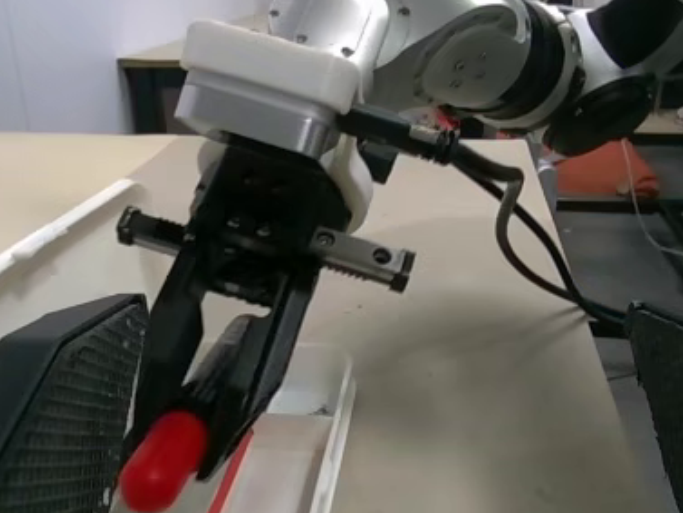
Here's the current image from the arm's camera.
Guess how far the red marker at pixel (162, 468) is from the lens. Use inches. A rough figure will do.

8 inches

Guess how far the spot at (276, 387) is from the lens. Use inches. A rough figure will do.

10 inches

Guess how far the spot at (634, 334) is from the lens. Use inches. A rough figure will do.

4 inches

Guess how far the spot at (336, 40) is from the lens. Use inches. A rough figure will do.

10 inches

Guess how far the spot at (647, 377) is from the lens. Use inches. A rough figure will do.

4 inches

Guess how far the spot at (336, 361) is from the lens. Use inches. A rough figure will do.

14 inches

